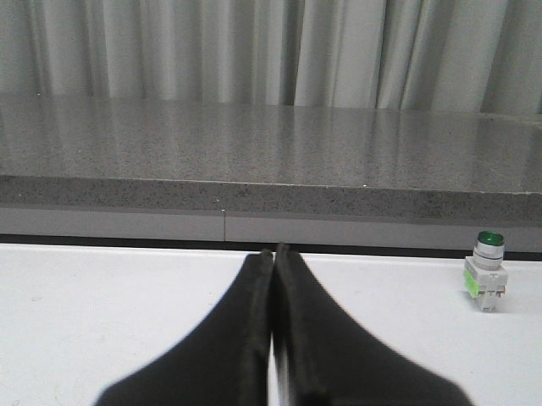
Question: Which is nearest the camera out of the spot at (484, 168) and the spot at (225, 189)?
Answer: The spot at (225, 189)

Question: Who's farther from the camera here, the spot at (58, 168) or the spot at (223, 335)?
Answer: The spot at (58, 168)

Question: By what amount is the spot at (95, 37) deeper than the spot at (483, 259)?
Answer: About 25.5in

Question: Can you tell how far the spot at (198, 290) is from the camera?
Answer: About 18.1in

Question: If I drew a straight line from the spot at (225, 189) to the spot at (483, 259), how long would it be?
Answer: About 11.6in

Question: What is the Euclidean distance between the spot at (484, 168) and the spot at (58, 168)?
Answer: About 23.2in

